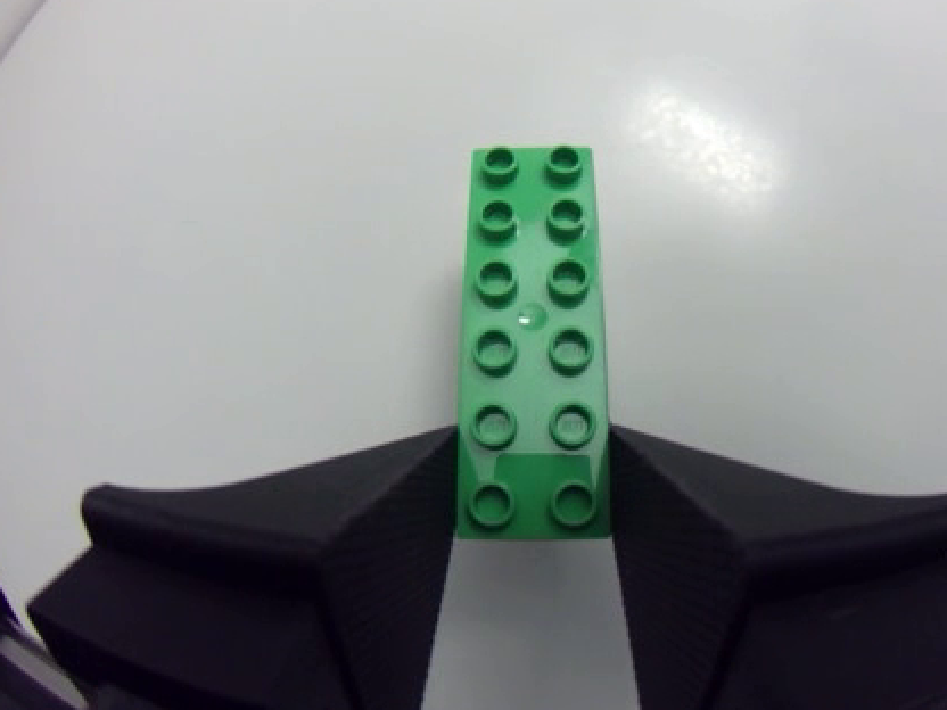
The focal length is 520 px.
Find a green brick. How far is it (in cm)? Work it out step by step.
Location: (531, 351)
Edges: (460, 342), (604, 342)
Size in the image = 604 - 460 = 144 px
Actual size: about 3.0 cm
Distance from the camera = focal length * actual size / size in the image = 520 * 3.0 / 144 = 10.8 cm
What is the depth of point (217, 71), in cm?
20.2
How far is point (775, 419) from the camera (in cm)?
15.4
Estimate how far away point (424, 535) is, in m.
0.073
